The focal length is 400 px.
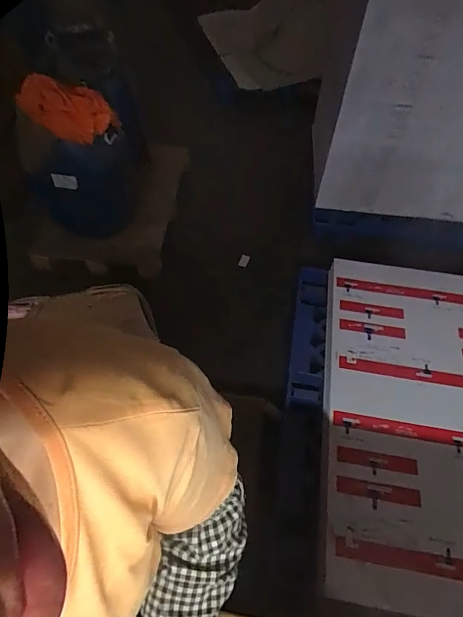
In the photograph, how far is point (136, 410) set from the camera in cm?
21.1

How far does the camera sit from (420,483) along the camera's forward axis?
1.165 m

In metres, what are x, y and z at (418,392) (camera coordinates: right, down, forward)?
(0.621, 0.279, 1.312)

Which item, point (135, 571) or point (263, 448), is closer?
point (135, 571)

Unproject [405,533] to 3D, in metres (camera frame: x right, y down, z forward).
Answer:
(0.480, 0.621, 1.093)

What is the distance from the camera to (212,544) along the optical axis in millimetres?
362

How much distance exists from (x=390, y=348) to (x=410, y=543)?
0.592 meters

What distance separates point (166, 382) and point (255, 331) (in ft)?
4.865

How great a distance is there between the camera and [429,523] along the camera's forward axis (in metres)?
1.108

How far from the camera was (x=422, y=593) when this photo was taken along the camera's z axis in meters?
1.025

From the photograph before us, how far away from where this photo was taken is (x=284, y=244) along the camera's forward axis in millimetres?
2099

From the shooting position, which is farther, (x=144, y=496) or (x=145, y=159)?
(x=145, y=159)

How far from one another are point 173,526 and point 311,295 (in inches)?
50.91

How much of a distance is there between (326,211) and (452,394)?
3.102ft

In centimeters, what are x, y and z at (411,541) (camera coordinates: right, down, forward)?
(49.3, 63.9, 108.2)

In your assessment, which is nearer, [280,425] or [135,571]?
[135,571]

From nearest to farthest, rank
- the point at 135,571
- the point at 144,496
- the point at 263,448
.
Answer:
the point at 144,496
the point at 135,571
the point at 263,448

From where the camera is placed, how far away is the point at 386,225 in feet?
6.023

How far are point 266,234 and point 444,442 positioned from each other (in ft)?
4.141

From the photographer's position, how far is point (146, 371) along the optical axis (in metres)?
0.228

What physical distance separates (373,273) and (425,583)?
3.274ft

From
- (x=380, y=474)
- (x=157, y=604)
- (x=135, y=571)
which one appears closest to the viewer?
(x=135, y=571)

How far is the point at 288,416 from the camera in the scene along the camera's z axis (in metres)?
1.358
